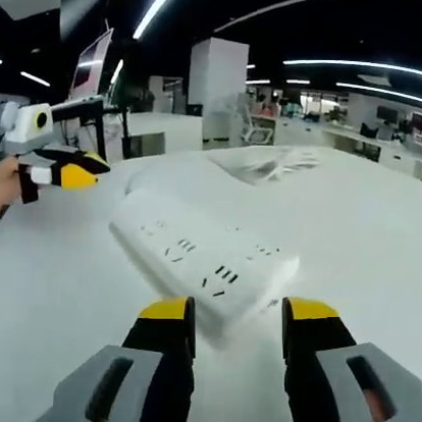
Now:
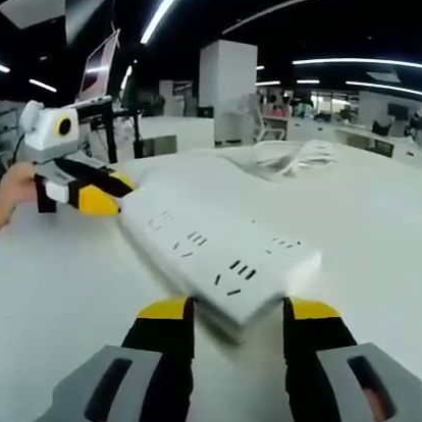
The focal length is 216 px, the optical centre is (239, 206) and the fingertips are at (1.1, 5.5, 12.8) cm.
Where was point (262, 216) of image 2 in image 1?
[245, 222]
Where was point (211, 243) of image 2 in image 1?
[199, 249]
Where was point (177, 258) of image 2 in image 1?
[168, 262]
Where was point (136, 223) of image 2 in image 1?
[128, 228]
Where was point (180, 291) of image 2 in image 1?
[172, 292]
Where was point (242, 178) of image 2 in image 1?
[227, 183]
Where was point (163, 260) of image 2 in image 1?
[155, 263]
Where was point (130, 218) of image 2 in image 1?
[123, 223]
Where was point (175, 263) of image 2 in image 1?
[166, 266]
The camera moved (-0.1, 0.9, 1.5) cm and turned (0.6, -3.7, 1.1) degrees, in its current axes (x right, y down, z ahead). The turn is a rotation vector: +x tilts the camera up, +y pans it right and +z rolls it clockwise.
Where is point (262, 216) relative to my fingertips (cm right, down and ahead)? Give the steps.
In image 1: (245, 222)
Lens distortion: small
With the camera's turn undone = (245, 222) rotated by (-0.6, 3.7, -1.1) degrees = (259, 224)
Shift in y = 224 - 216 = 8 px, too small to triangulate
Estimated depth ≈ 24.5 cm
Right of the camera = (x - centre x) · depth / focal length = (262 - 239) · 24.5 / 216 = 2.6 cm
Down from the camera = (y - centre y) · depth / focal length = (216 - 206) · 24.5 / 216 = 1.1 cm
Offset = (right, down, depth) - fingertips = (2.6, 1.1, 24.5) - (1.1, 5.5, 12.8) = (1.5, -4.4, 11.7) cm
Would closing now pinch that exact spot? no
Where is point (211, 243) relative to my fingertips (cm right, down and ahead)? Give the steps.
In image 1: (199, 249)
Lens distortion: small
With the camera's turn undone = (199, 249) rotated by (-0.6, 3.7, -1.1) degrees = (214, 252)
Shift in y = 252 - 243 = 9 px, too small to triangulate
Estimated depth ≈ 15.3 cm
Right of the camera = (x - centre x) · depth / focal length = (211 - 239) · 15.3 / 216 = -2.0 cm
Down from the camera = (y - centre y) · depth / focal length = (243 - 206) · 15.3 / 216 = 2.6 cm
Offset = (right, down, depth) - fingertips = (-2.0, 2.6, 15.3) - (1.1, 5.5, 12.8) = (-3.1, -2.9, 2.5) cm
Would closing now pinch that exact spot? no
